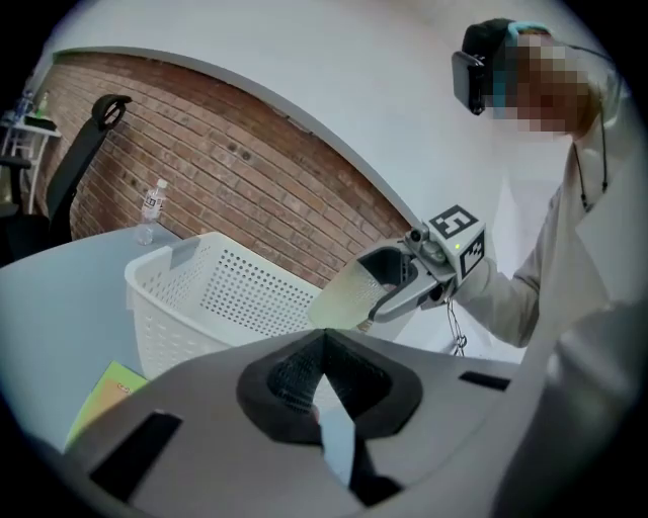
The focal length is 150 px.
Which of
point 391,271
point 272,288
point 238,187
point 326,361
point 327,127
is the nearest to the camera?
point 326,361

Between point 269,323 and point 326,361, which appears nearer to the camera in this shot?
point 326,361

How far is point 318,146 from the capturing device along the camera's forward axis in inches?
22.41

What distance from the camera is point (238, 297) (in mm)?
342

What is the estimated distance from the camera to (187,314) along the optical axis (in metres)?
0.27

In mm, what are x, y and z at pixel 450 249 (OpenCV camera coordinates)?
(147, -9, 149)

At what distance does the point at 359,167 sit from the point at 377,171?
80 mm

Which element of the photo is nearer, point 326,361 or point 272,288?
point 326,361

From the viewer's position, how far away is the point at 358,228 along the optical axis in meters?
0.72

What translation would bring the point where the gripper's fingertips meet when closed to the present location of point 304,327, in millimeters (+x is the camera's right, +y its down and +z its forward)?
(-63, 146, 299)

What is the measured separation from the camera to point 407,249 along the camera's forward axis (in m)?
0.22

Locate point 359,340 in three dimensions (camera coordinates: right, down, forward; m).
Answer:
(0.022, 0.052, 0.087)

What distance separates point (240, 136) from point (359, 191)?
573 mm

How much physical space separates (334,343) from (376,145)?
66.2 cm

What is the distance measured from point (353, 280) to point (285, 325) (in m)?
0.28

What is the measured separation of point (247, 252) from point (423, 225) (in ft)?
1.14

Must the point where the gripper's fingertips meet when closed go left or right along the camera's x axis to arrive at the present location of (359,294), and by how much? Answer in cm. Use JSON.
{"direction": "right", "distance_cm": 4.1}

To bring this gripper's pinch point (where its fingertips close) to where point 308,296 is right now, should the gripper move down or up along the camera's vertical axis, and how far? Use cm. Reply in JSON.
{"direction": "down", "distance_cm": 5.1}

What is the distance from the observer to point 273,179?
56.6 cm

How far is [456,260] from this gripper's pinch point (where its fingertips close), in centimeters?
15.6

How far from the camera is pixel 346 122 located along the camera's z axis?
1.460 feet

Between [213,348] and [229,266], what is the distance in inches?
7.43

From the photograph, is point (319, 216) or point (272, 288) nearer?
point (272, 288)

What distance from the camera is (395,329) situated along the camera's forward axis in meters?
0.78

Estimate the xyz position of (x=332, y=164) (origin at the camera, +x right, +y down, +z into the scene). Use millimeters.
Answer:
(38, -405, 607)

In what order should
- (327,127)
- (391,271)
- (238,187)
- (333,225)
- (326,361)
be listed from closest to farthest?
(326,361), (391,271), (327,127), (238,187), (333,225)

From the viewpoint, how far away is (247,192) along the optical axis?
0.55m
